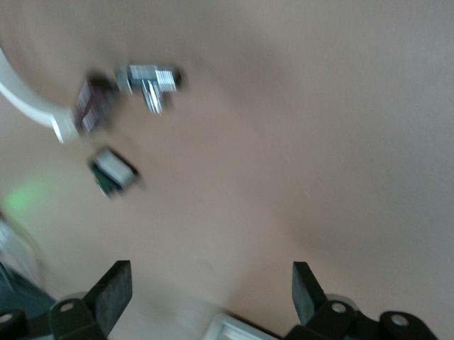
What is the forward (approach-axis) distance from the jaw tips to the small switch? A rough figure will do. 160 millimetres
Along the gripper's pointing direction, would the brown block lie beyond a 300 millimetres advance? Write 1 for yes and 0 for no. 0
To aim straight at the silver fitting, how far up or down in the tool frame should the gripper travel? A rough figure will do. 136 millimetres up
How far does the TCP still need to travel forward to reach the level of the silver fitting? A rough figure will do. 89 millimetres
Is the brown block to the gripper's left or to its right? left
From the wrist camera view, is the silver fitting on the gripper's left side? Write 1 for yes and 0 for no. 1
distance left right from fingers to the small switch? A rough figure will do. 124 millimetres left
